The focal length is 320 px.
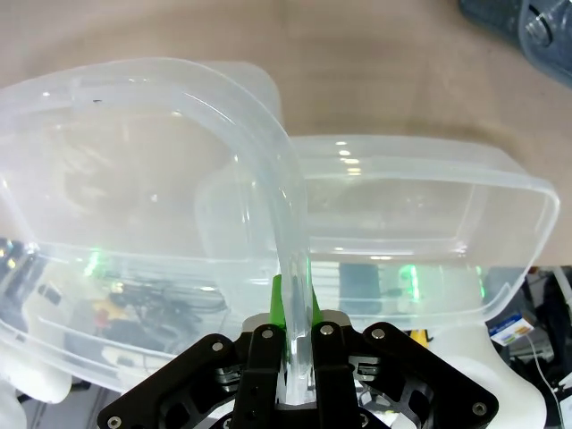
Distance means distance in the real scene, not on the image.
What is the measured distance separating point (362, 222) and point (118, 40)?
0.34 m

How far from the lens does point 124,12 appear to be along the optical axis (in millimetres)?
240

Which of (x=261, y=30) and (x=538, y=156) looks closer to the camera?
(x=261, y=30)

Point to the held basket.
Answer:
(133, 152)

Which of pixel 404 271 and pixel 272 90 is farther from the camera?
pixel 404 271

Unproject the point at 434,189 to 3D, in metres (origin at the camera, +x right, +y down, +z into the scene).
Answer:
(0.167, -0.037, 0.340)

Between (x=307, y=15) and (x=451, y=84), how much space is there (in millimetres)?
147

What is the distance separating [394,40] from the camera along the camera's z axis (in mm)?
244

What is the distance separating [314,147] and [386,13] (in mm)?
142

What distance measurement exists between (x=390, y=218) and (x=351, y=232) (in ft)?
0.17

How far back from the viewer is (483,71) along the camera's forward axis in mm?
246

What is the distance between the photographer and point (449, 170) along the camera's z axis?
22.2 cm

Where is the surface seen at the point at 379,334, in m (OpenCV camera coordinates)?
(0.035, 0.042, 0.113)

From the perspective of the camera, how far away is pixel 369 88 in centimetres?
27.7

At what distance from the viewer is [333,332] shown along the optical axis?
116mm

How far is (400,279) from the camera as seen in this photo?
0.42m

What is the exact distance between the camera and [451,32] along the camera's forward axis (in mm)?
228

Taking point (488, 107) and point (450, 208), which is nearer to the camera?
point (488, 107)
